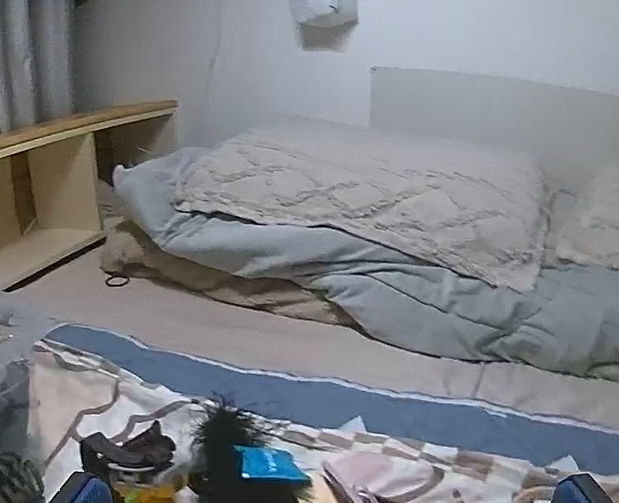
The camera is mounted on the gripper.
Estimate the camera's range to point (x=530, y=163).
About 939 mm.
How far back from the lens is point (x=143, y=115)?
About 1304 mm.
Point (x=227, y=130) is how far from the camera?
About 1390 mm.
Report the depth value at point (x=552, y=171).
About 1097 mm.
How far into the scene is point (x=388, y=259), counting from the camera?
About 823 mm.
Point (x=240, y=256) vs point (x=306, y=70), which is nearer the lens?
Point (x=240, y=256).
